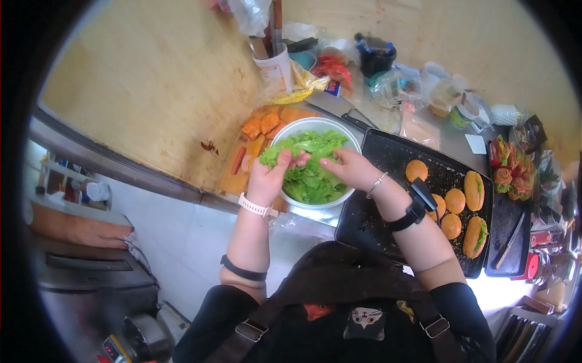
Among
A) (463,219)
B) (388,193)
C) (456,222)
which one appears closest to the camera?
(388,193)

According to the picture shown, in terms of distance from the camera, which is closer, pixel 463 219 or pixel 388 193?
pixel 388 193

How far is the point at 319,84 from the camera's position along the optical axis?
0.66m

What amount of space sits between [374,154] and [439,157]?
26.7 cm

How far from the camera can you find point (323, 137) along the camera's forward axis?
516mm

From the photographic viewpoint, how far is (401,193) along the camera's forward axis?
0.29m

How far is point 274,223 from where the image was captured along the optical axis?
1.32 metres

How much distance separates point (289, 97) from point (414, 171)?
535mm

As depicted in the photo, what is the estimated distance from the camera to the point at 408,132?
57.3 centimetres

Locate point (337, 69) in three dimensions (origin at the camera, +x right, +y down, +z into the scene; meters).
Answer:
(0.110, -0.456, 0.591)

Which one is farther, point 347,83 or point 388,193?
point 347,83

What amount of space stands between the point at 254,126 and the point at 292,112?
0.15m

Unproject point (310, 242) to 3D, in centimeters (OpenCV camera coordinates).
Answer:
(2.1, 37.9, 132.1)

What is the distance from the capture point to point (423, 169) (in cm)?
51.8

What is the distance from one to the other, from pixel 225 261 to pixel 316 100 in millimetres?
829

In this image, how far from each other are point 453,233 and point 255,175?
605 millimetres

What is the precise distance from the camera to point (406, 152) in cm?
57.8

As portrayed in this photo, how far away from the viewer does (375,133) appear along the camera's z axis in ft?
1.97

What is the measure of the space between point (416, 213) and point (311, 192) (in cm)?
31.2

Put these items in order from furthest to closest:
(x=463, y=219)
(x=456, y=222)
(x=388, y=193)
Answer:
(x=463, y=219) > (x=456, y=222) > (x=388, y=193)

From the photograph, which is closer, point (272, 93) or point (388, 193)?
point (388, 193)

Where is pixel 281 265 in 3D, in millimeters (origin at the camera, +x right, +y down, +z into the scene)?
(-196, 555, 1288)

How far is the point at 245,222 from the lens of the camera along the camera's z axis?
0.32 m
